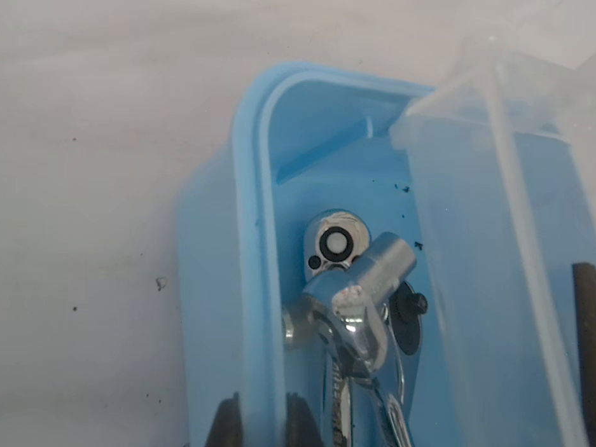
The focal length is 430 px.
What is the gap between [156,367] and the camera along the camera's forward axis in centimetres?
15.1

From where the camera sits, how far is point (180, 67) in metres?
0.177

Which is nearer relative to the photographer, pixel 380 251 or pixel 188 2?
pixel 380 251

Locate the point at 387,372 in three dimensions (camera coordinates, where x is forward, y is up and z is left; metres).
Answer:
(0.171, -0.052, -0.033)

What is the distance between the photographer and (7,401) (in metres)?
0.127

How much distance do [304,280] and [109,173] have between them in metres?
0.084

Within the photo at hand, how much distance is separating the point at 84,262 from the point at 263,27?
0.438ft

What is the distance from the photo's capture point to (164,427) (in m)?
0.149

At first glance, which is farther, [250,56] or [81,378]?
[250,56]

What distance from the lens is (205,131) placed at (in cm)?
17.7

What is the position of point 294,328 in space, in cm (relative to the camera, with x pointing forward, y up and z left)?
(15.4, -3.3, 0.2)

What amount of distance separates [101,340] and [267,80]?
99mm

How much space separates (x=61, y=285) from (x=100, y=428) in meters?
0.045

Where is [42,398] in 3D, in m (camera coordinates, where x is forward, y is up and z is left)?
(0.132, -0.050, 0.080)

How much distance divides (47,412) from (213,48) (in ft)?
0.482

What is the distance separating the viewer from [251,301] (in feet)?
0.300

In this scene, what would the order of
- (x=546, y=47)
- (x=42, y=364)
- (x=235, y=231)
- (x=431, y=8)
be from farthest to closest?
(x=546, y=47) > (x=431, y=8) > (x=42, y=364) > (x=235, y=231)

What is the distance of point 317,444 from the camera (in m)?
0.082

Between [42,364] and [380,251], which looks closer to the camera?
[42,364]

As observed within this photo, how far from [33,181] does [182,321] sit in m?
0.069

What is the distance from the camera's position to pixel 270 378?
9.0 cm

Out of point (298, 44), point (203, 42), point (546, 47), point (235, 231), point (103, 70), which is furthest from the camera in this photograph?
point (546, 47)

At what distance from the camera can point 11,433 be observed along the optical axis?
0.127m
